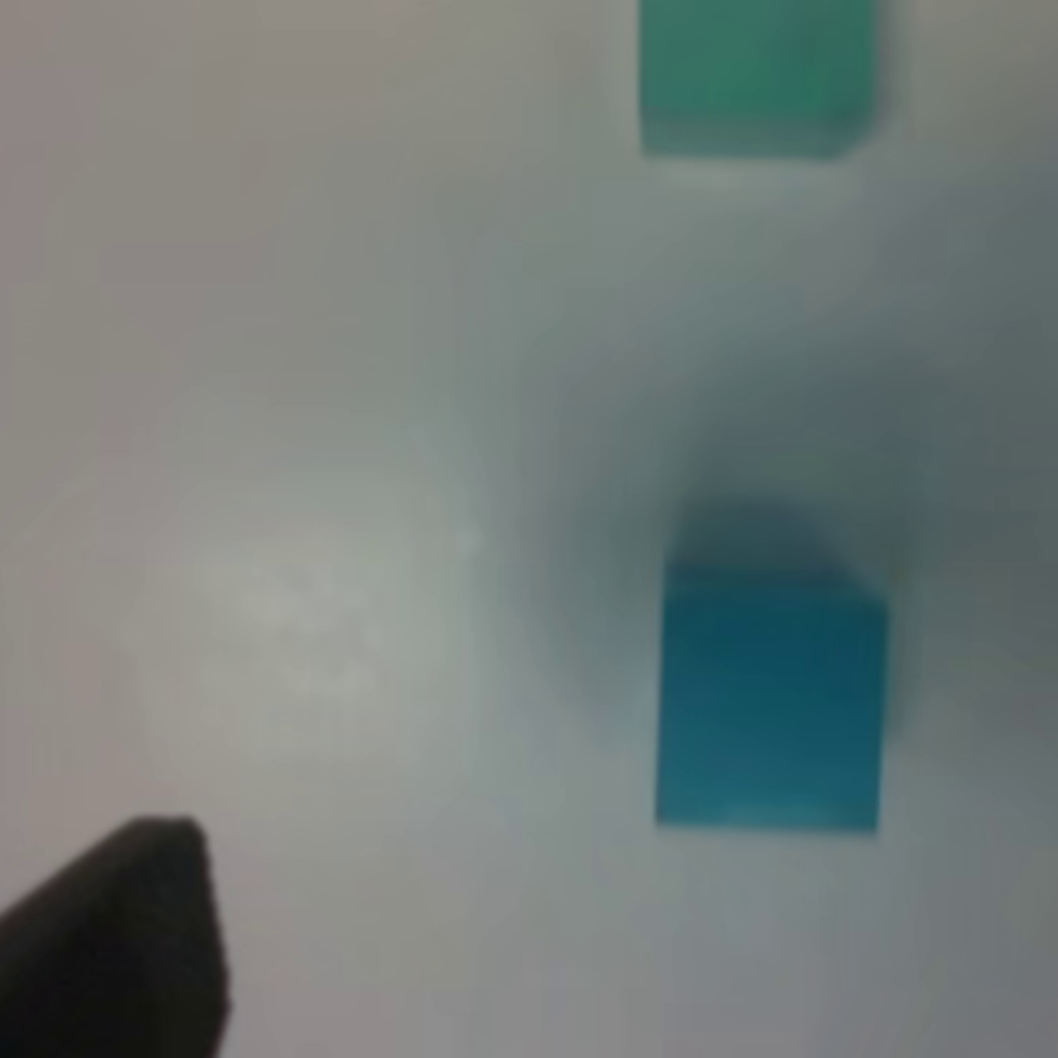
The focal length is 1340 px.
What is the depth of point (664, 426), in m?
0.272
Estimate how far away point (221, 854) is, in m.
0.270
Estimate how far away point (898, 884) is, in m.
0.275
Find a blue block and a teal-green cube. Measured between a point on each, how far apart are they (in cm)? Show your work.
Blue block: pixel (774, 660), depth: about 23.6 cm
Teal-green cube: pixel (759, 78), depth: about 23.5 cm
Offset in the image plane: about 10.2 cm
Depth offset = 23.6 - 23.5 = 0.1 cm
Distance = sqrt(offset in the image plane^2 + depth offset^2) = sqrt(10.2^2 + 0.1^2) = 10.2 cm
